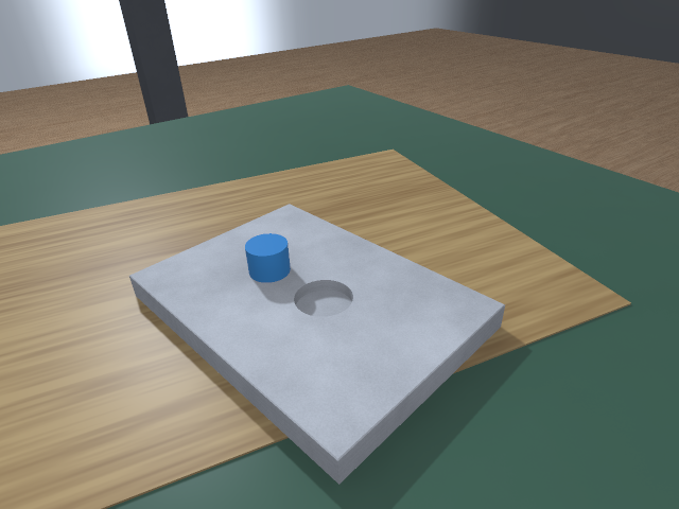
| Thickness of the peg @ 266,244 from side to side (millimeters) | 25 |
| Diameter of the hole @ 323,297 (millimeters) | 33 |
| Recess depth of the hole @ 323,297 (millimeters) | 7 |
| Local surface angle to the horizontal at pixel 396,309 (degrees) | 0 |
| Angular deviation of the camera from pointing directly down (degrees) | 57 |
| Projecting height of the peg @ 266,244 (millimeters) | 19 |
